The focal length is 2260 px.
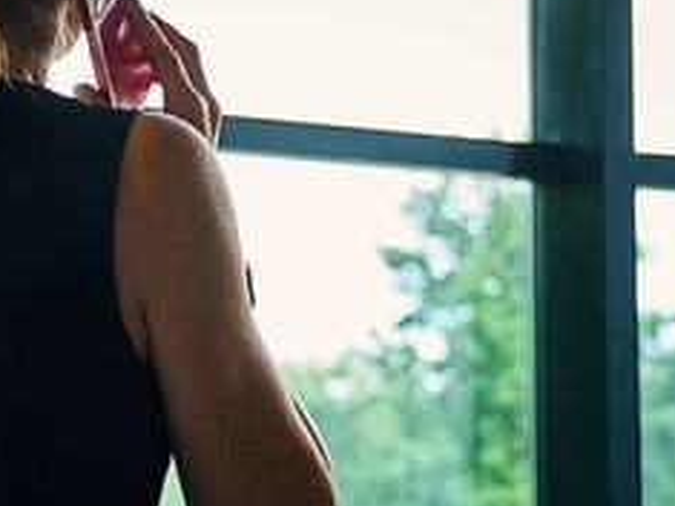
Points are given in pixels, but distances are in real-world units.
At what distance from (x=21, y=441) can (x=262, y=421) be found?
0.14 meters

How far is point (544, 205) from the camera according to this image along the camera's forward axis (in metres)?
3.12

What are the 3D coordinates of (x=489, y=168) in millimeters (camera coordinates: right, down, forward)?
(206, -115, 3069)

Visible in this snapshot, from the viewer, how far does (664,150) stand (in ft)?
10.4

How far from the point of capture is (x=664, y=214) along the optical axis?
3.18 meters

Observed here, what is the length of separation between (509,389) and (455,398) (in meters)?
0.09

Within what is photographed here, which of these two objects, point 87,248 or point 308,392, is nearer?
point 87,248

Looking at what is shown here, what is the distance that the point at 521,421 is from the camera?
3.13 meters

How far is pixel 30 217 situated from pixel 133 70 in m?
0.28

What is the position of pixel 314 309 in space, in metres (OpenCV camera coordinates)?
(-0.03, 0.07, 2.99)

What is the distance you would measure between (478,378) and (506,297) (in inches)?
4.8

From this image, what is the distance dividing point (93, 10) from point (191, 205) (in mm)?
198

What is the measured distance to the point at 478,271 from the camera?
3.10m

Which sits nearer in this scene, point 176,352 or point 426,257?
point 176,352

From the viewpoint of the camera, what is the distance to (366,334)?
302cm

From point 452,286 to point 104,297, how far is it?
1.88 metres

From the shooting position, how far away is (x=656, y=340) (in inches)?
124

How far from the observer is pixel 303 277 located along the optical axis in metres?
2.99

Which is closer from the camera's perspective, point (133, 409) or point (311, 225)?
point (133, 409)

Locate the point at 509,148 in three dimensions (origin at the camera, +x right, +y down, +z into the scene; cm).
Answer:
(23, -14, 308)

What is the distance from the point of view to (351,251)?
9.89ft
